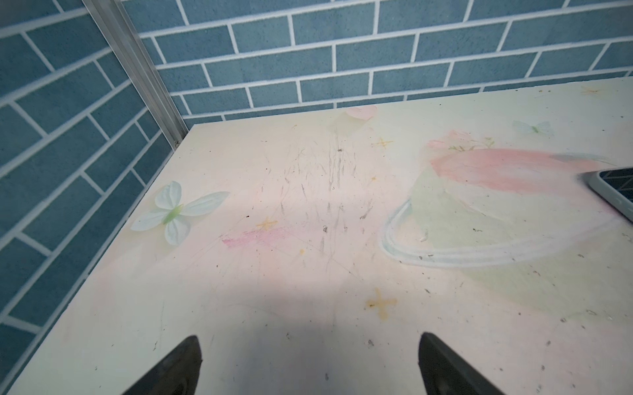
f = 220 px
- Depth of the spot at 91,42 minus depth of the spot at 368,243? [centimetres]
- 9.1 cm
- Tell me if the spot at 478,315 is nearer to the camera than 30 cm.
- yes
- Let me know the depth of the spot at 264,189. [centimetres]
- 28.6 cm
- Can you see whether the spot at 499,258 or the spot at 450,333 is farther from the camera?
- the spot at 499,258
